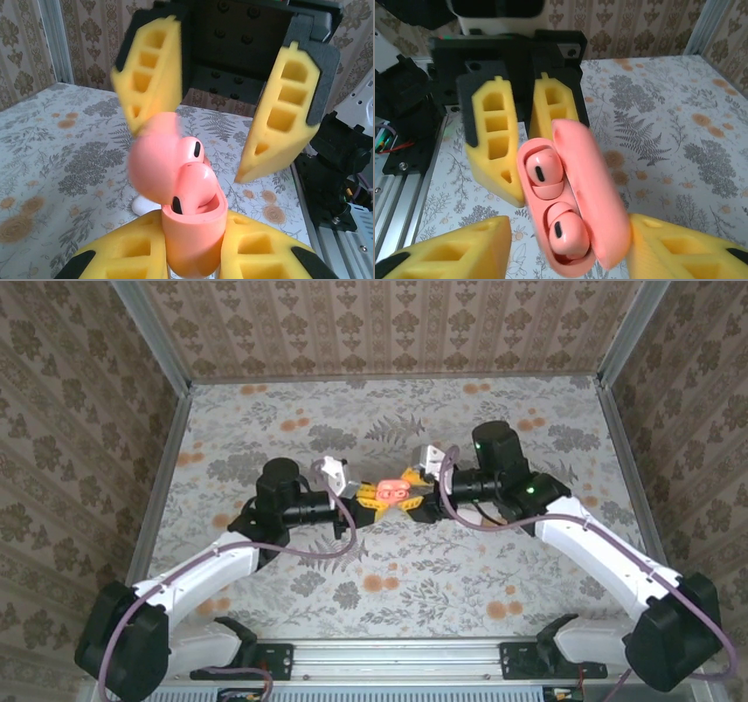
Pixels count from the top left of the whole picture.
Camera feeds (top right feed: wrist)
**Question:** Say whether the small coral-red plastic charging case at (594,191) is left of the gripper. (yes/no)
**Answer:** no

